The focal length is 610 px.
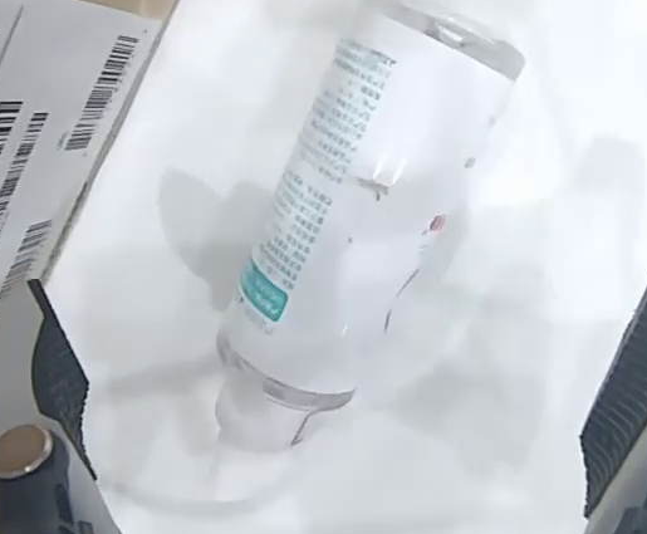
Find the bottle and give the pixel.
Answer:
(376,210)

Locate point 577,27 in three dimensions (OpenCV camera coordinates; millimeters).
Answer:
(63, -58, 141)

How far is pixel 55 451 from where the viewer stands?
82 mm

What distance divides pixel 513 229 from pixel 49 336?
0.114 metres

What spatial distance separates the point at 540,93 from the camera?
149 millimetres

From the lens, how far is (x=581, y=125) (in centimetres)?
14.9

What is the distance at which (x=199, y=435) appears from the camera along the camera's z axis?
20.9 centimetres

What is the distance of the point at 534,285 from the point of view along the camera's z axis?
0.542 ft

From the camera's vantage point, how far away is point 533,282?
165 mm

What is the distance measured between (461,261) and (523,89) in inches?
1.96

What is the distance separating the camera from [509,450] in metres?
0.183

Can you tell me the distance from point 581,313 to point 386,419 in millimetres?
67

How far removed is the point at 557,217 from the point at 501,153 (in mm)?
23

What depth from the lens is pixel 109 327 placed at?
20.4 cm

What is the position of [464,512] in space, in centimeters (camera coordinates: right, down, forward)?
(4.4, 7.9, 19.4)
